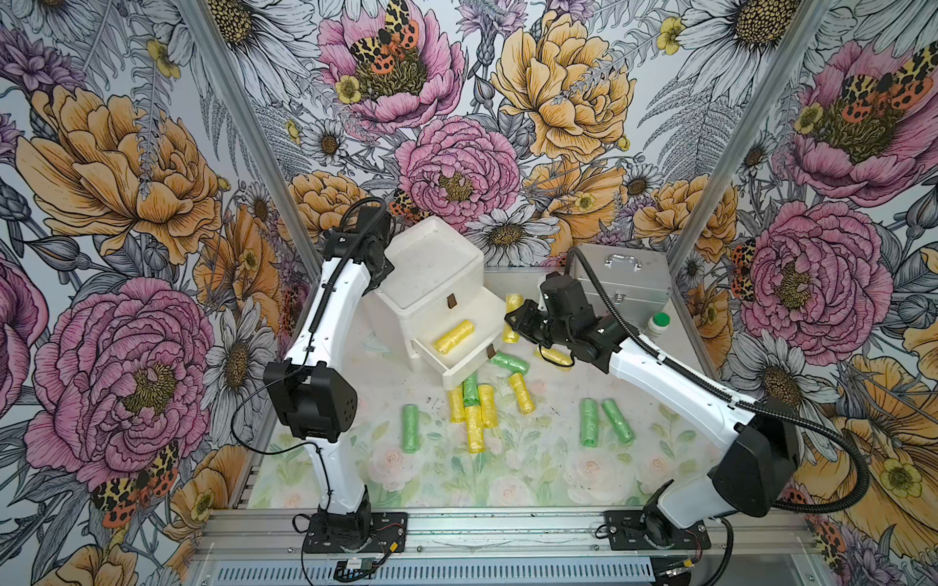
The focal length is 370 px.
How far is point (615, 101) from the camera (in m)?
0.878
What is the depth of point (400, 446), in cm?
86.1
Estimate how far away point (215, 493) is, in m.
0.793
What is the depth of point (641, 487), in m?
0.815
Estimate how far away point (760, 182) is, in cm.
88.9
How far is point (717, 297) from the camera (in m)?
1.045
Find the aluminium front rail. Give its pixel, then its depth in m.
(422, 547), 0.745 m
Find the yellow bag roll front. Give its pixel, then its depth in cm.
(475, 413), 89.7 cm
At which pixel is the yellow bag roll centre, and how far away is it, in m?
(488, 396), 0.928 m
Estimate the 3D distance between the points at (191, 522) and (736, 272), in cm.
135.8
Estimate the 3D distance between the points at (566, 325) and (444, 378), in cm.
35.2
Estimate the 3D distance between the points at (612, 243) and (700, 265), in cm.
26.2
